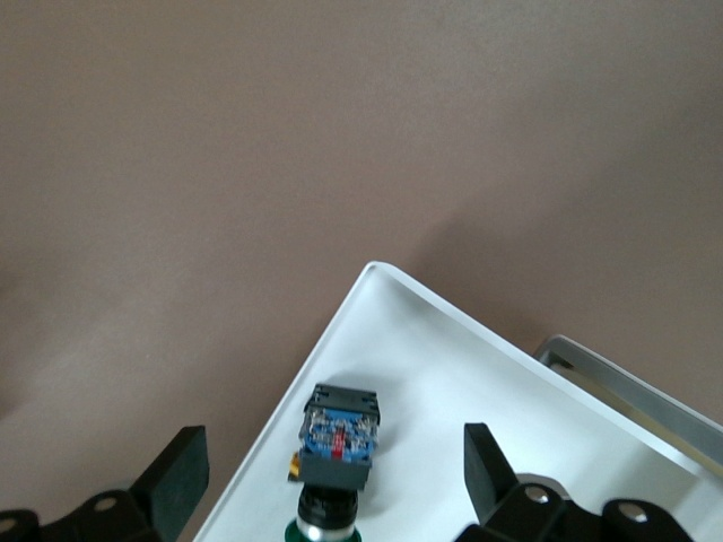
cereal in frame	no
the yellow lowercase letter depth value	not in the image
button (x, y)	334,446
